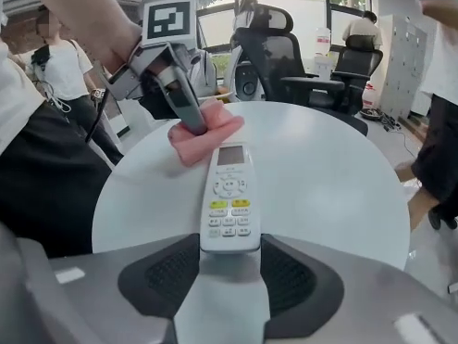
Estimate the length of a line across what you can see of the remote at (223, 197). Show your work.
Actual span ≈ 4.9 cm
Edges: (204, 197), (256, 197)
Span in pixels = 256 − 204 = 52 px
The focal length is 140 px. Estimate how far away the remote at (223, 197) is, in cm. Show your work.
Distance = focal length × actual span / span in pixels = 140 × 4.9 / 52 = 13.2 cm
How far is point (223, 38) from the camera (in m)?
2.220
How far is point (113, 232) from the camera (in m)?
0.135
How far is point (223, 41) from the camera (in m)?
2.260
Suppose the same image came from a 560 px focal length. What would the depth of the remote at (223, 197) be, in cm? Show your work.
Distance = focal length × actual span / span in pixels = 560 × 4.9 / 52 = 52.8 cm
